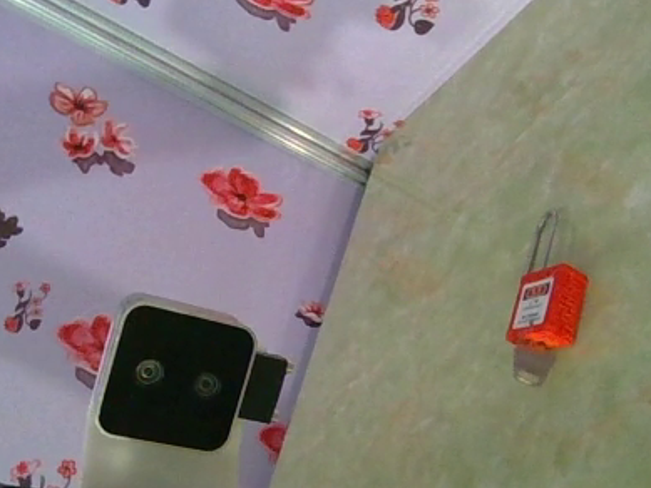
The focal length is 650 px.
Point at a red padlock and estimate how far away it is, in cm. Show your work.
Position in the image: (546, 316)
Edges: (525, 275), (585, 291)
Apparent size = sqrt((585 - 525)^2 + (291 - 275)^2) = 62 px
Actual size ≈ 3.8 cm
Distance = focal length * actual size / apparent size = 650 * 3.8 / 62 = 39.8 cm
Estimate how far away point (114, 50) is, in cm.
86.0
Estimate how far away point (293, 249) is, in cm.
91.6
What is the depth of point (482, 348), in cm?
45.5
